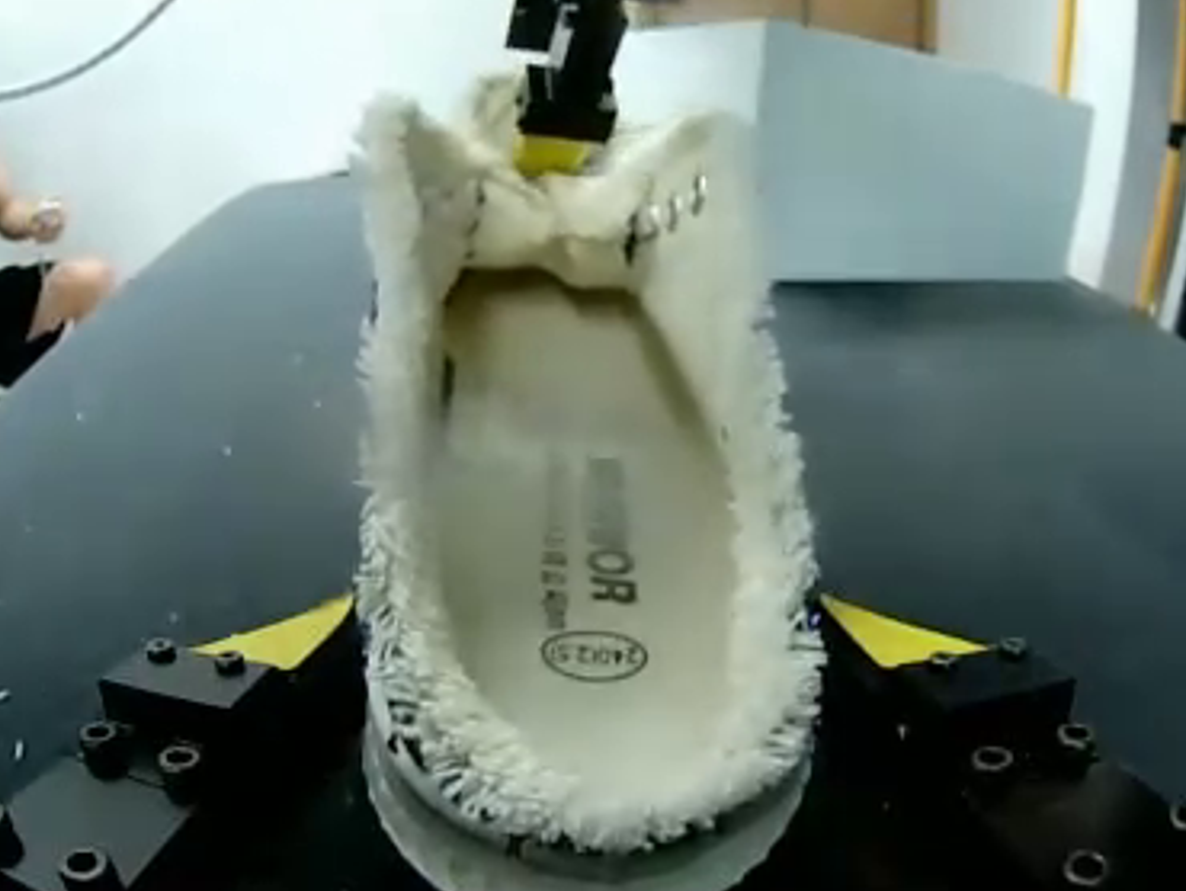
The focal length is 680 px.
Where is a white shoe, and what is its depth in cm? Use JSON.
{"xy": [584, 524], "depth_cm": 13.3}
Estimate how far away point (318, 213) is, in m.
0.50
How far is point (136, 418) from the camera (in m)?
0.21
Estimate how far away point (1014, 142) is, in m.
0.37
